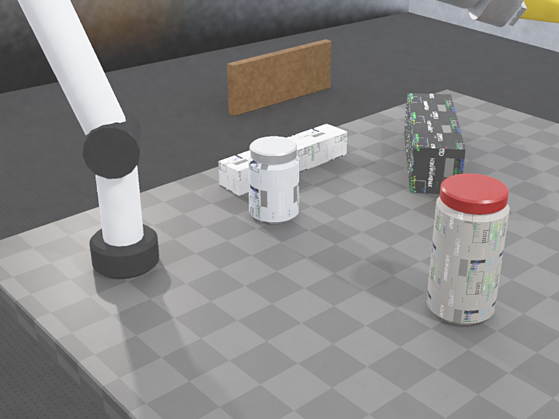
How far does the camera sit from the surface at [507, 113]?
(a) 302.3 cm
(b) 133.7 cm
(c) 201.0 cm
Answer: b
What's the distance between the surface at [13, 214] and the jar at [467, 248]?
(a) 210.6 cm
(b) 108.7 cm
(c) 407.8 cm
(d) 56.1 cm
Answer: a
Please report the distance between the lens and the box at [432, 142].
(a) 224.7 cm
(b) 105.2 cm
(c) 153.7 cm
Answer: b
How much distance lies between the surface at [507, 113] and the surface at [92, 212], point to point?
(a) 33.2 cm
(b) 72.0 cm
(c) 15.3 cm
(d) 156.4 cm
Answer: b
